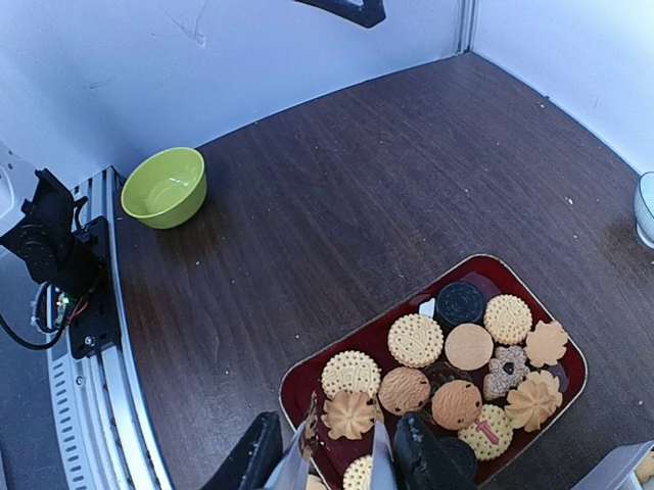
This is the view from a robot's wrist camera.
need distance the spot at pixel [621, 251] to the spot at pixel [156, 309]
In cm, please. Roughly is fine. roughly 54 cm
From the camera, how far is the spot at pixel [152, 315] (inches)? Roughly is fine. roughly 13 in
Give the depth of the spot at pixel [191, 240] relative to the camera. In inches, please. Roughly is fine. roughly 15 in
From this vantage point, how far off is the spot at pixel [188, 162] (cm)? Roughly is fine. roughly 41 cm
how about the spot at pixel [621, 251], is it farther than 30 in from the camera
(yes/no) no
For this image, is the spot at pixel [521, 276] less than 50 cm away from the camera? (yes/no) yes
